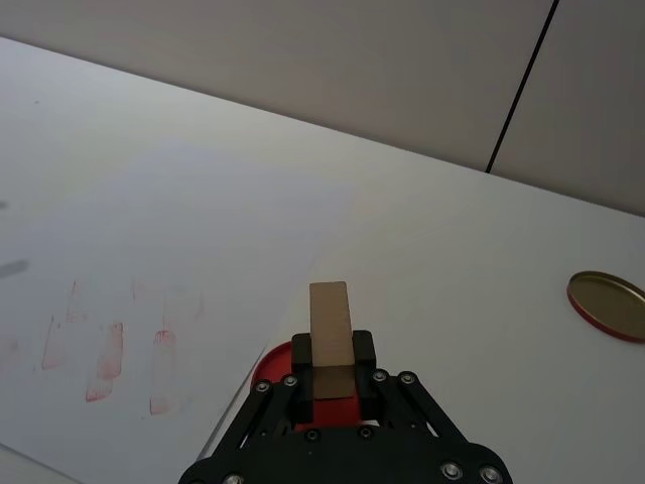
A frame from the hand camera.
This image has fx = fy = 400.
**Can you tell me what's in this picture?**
My black gripper is holding a tan block over a red round object on a white table, with a sheet of paper bearing red smudges to the left and a round lid to the right.

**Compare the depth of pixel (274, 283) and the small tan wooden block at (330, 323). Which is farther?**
pixel (274, 283)

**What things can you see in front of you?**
I can see a tan block, a red round object, a red-rimmed lid, a sheet of paper with red marks, and my black gripper.

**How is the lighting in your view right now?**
The lighting is rather dim, especially toward the bottom of the view.

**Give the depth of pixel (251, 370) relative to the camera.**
approx. 22.4 cm

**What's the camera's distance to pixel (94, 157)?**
approx. 37.4 cm

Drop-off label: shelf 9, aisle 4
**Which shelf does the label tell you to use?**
The label says shelf 9.

